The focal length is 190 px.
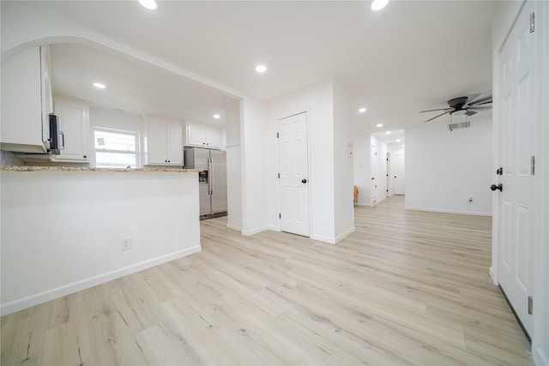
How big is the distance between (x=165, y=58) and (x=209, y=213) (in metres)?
3.55

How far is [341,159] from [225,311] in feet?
8.58

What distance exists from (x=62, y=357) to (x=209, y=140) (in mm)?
4880

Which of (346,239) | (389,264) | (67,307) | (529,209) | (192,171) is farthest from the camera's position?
(346,239)

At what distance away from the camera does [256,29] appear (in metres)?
1.92

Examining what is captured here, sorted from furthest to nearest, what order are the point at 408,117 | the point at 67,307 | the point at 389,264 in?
1. the point at 408,117
2. the point at 389,264
3. the point at 67,307

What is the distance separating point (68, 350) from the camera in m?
1.14

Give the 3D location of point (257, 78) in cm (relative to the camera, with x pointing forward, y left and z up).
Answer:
(285, 26, 160)

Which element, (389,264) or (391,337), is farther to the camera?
(389,264)

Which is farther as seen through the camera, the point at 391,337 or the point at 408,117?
the point at 408,117

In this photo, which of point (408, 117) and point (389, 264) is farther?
point (408, 117)

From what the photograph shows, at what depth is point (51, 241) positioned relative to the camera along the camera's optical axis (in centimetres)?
165

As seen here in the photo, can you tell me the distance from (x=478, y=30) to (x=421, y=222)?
3449 millimetres

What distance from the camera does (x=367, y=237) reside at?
3156mm

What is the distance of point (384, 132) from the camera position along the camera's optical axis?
257 inches

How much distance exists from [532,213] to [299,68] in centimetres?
261

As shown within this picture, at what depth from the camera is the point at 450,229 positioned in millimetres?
3537

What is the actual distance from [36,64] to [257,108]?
270 centimetres

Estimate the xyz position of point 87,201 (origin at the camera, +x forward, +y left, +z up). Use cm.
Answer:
(183, 184, -18)

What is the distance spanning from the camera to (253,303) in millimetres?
1543

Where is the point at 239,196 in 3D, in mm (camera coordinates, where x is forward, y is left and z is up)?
(3725, 695, -274)

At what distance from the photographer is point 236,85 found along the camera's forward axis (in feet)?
10.0

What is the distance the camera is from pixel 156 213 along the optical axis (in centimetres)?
227
